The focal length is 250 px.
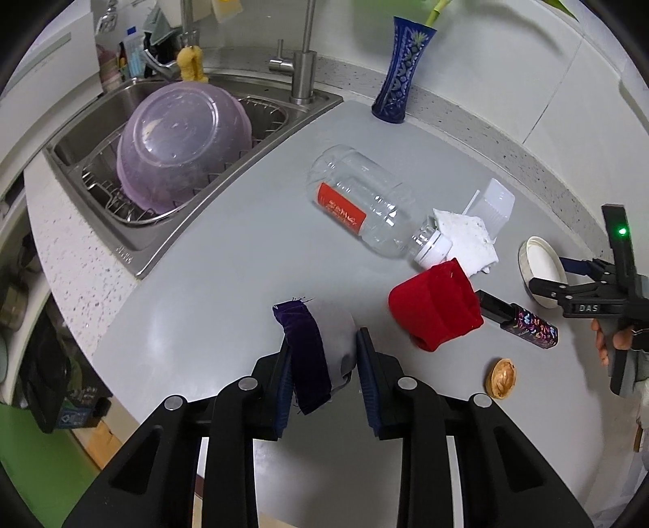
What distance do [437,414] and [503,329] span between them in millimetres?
195

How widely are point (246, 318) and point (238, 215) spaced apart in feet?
0.315

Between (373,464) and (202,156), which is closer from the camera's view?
(373,464)

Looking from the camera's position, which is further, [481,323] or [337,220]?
[337,220]

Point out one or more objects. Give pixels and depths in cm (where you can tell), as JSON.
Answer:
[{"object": "sink", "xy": [133, 247], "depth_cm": 18.5}, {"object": "clear bottle", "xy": [365, 203]}, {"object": "red cloth cup", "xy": [436, 308], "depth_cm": 14.1}, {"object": "desk", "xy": [210, 284], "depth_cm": 18.0}, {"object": "upturned purple bowl", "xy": [182, 138], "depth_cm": 21.7}, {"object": "purple-and-grey pouch", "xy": [320, 345], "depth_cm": 10.8}]

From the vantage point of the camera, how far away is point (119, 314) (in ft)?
0.510

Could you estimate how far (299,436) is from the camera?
0.141 metres

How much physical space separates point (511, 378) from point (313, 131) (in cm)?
35.5

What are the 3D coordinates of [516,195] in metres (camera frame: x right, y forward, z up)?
(0.310, 0.305, 0.130)

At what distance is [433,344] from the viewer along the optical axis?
14.6 cm

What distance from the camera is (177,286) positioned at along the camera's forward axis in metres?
0.175

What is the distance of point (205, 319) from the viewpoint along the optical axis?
16.7cm

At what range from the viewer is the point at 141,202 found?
0.250m

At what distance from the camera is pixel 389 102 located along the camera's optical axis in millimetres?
299

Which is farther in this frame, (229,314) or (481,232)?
(481,232)

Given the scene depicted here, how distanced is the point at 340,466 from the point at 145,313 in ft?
0.611

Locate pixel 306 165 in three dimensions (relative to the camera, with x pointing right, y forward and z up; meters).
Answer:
(-0.023, 0.253, 0.119)

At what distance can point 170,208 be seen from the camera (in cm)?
24.1
